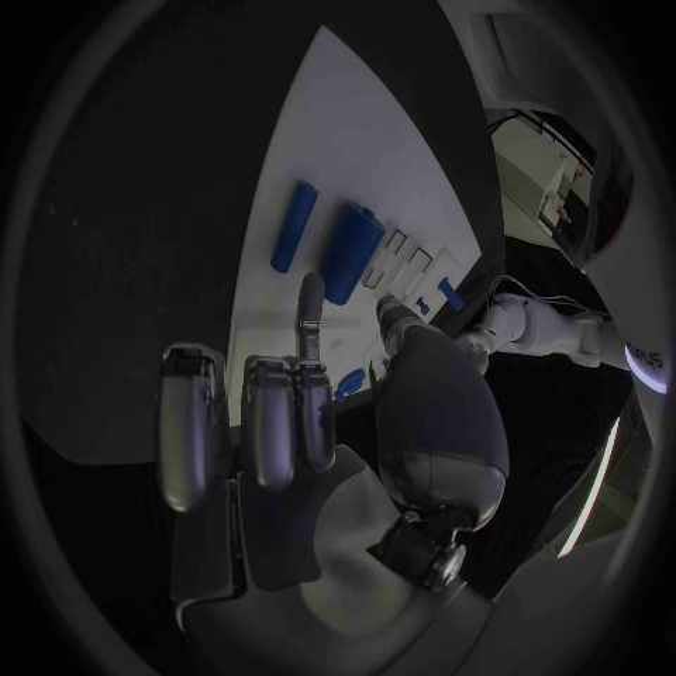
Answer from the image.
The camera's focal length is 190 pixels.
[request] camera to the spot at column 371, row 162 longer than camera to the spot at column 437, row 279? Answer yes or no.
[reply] No
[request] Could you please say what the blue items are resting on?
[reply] A white surface.
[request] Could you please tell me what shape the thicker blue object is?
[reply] It is shaped like a cylinder.
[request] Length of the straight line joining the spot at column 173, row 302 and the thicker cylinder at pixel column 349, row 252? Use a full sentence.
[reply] The Euclidean distance from the spot at column 173, row 302 to the thicker cylinder at pixel column 349, row 252 measures 134 millimetres.
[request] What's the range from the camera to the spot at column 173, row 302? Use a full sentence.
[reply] The spot at column 173, row 302 lies at roughly 111 millimetres from the camera.
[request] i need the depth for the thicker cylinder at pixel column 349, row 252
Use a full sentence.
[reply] As far as I can tell, the thicker cylinder at pixel column 349, row 252 is 127 millimetres from the camera.
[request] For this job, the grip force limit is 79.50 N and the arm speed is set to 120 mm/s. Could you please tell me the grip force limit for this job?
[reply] 79.50 N
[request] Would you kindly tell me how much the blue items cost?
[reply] Can't tell from the photo.
